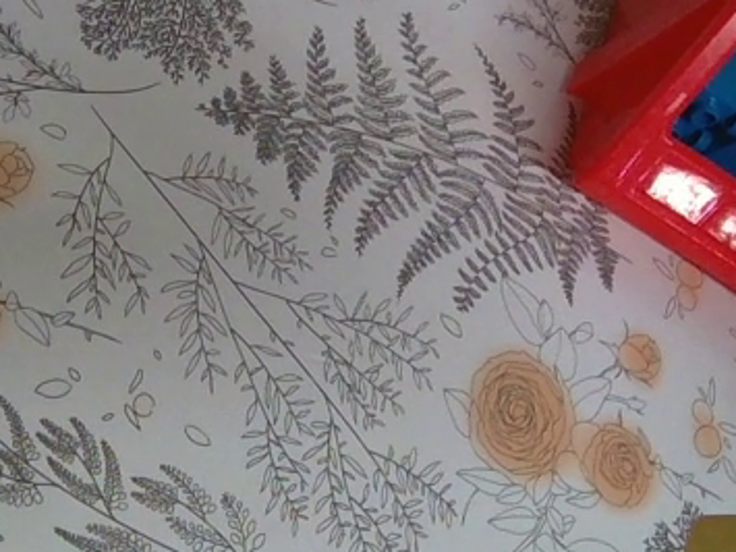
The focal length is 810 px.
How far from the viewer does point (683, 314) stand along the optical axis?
1.026ft

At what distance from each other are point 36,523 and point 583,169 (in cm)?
19.4

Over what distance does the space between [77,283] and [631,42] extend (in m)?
0.20

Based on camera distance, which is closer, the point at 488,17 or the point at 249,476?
the point at 249,476

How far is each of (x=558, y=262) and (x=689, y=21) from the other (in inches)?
3.36

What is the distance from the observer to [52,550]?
7.42 inches

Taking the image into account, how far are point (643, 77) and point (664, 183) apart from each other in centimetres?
3.7

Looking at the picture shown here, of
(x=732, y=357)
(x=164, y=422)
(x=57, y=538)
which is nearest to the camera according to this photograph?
(x=57, y=538)

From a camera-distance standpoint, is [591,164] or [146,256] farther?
[591,164]

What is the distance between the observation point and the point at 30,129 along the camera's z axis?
211 millimetres

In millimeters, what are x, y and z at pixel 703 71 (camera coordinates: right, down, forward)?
(97, -59, 248)

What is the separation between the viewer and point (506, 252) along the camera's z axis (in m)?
0.28

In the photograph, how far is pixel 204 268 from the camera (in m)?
0.23

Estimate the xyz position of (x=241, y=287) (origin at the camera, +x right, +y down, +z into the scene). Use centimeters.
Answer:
(-3.7, 0.3, 23.0)

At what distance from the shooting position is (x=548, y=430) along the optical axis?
0.884 feet

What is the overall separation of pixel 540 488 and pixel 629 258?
9.5 centimetres

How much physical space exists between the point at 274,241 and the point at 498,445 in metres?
0.09

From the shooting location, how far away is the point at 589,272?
295mm

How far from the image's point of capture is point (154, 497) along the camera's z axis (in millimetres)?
203

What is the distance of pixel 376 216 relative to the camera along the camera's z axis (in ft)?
0.85

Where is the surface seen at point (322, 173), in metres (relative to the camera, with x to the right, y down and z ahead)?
(-0.015, -0.032, 0.253)

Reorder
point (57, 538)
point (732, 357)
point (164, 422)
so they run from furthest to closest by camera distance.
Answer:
point (732, 357), point (164, 422), point (57, 538)

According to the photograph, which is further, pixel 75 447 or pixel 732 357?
pixel 732 357
